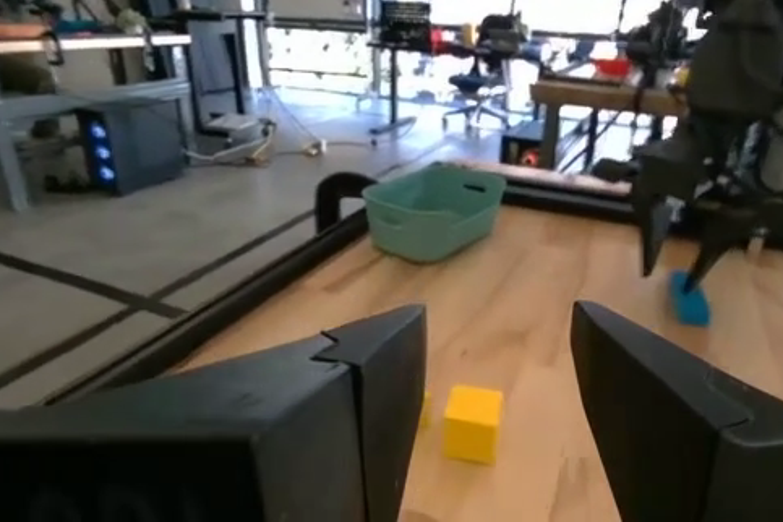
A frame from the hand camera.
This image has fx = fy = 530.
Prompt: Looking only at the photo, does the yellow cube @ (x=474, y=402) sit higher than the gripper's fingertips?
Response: no

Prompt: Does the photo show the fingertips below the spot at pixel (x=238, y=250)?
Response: yes

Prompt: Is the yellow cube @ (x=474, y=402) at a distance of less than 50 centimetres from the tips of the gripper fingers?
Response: yes

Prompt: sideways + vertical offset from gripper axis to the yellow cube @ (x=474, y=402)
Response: right 0.4 centimetres; down 14.0 centimetres

